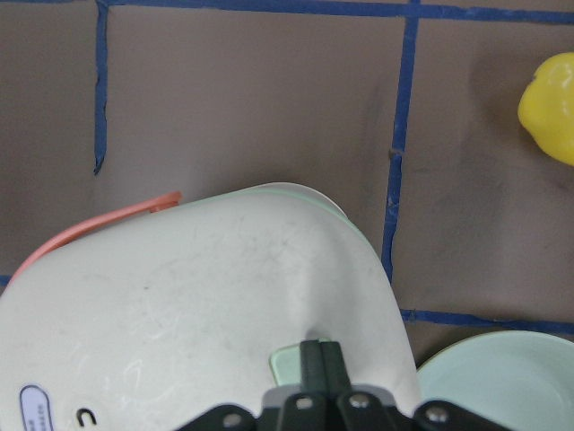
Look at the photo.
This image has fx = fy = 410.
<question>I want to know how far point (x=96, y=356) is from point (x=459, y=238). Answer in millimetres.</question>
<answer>approx. 275 mm</answer>
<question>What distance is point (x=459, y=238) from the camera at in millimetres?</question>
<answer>approx. 335 mm</answer>
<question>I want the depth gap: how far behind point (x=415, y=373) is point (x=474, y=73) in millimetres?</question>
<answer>approx. 139 mm</answer>
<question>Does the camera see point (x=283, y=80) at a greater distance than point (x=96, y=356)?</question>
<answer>yes</answer>
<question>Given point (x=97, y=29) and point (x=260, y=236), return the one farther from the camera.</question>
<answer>point (x=97, y=29)</answer>
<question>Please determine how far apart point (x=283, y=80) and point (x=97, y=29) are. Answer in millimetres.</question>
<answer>approx. 156 mm</answer>
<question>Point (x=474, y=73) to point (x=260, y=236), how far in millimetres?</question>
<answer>approx. 247 mm</answer>
